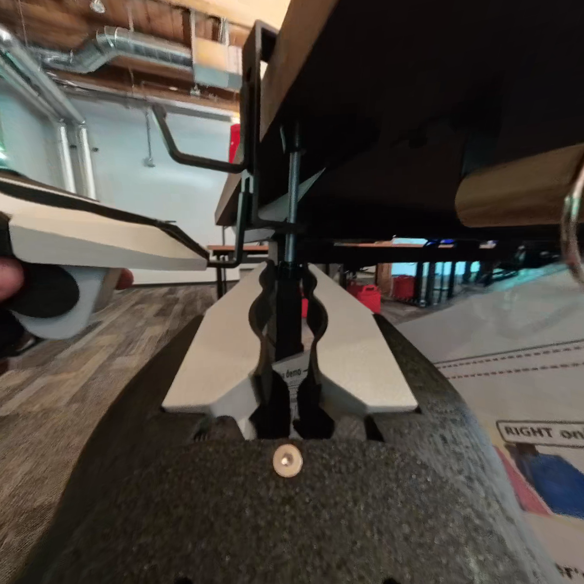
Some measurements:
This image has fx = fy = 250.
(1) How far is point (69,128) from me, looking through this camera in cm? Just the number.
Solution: 358.3
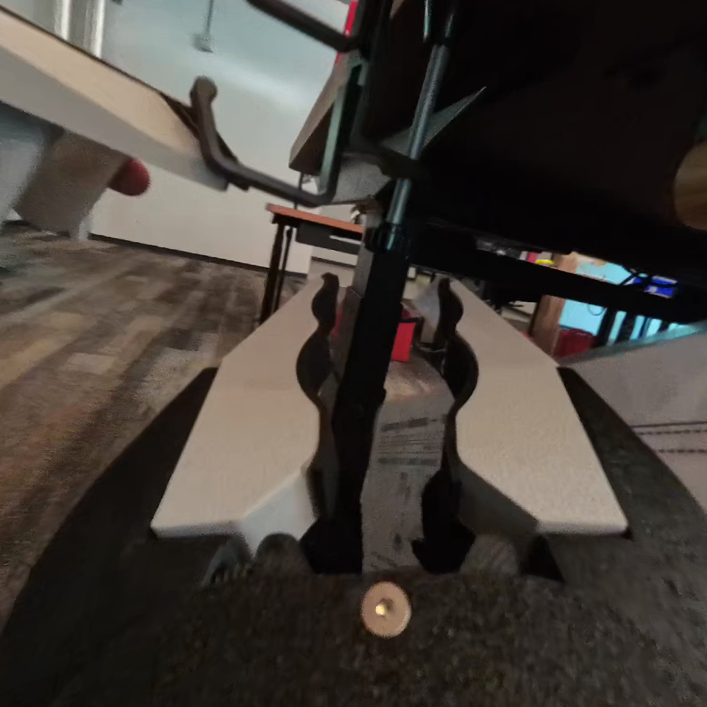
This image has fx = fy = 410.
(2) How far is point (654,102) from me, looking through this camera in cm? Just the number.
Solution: 14.4
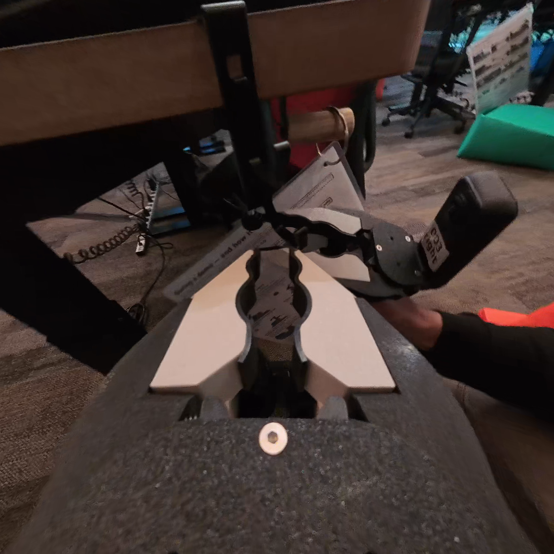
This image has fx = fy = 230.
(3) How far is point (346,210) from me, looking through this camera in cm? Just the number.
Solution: 23.7
